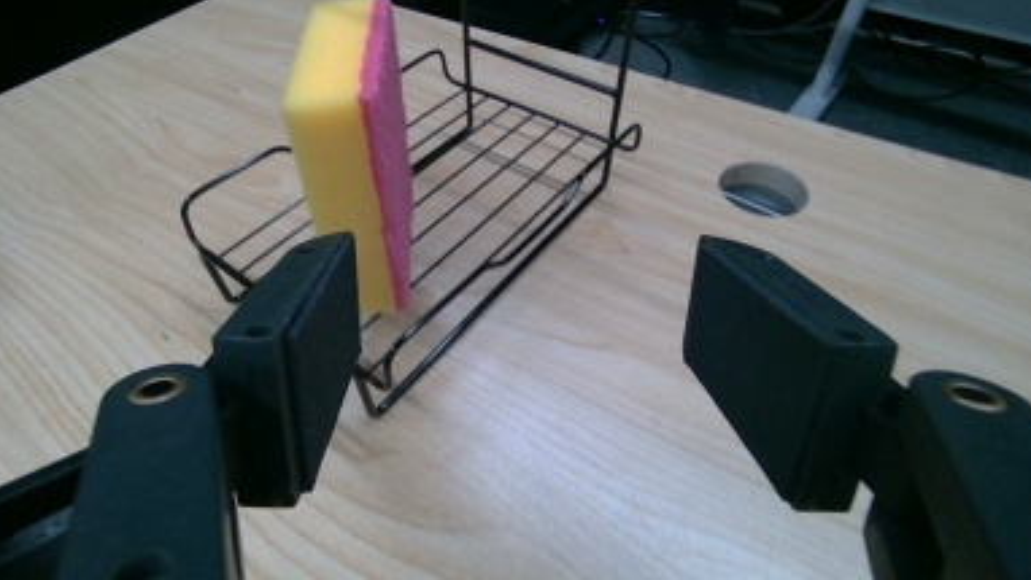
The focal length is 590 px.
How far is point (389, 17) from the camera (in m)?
0.211
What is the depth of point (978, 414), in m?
0.061
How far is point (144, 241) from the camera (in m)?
0.348
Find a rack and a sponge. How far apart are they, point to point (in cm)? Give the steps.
Rack: at (511, 165), depth ≈ 37.6 cm
Sponge: at (344, 111), depth ≈ 17.5 cm
Difference across the image ≈ 6.3 cm
Depth difference = 37.6 - 17.5 = 20.1 cm
Straight-line distance = √(difference across the image² + depth difference²) = √(6.3² + 20.1²) = 21.1 cm
